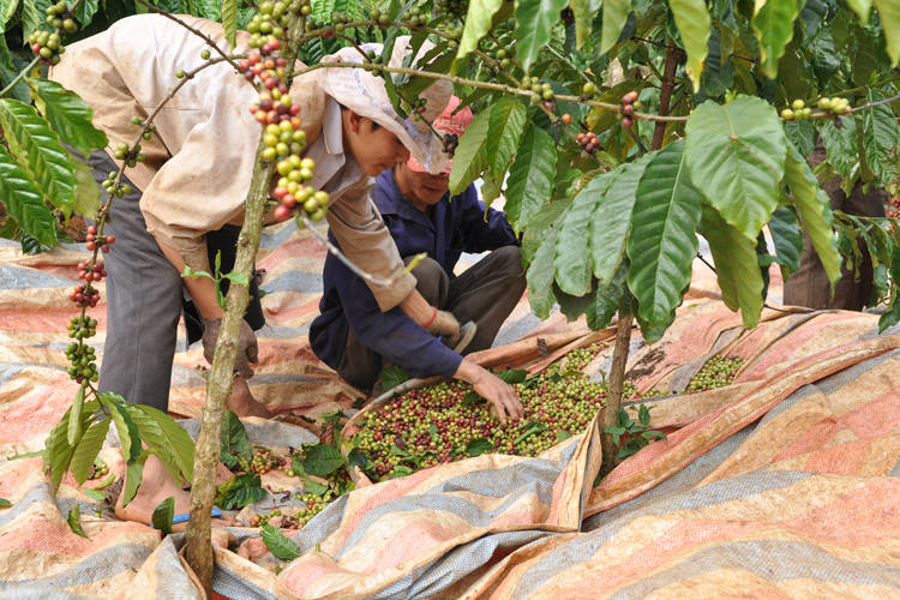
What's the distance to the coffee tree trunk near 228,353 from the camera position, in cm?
I'd say 170.0 centimetres.
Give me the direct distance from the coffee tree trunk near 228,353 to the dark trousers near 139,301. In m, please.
Approximately 0.731 metres.
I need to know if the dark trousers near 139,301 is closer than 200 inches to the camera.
yep
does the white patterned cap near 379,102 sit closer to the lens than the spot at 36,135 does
nope
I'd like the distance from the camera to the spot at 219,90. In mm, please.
About 2013 millimetres.
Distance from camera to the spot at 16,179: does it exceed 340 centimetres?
nope
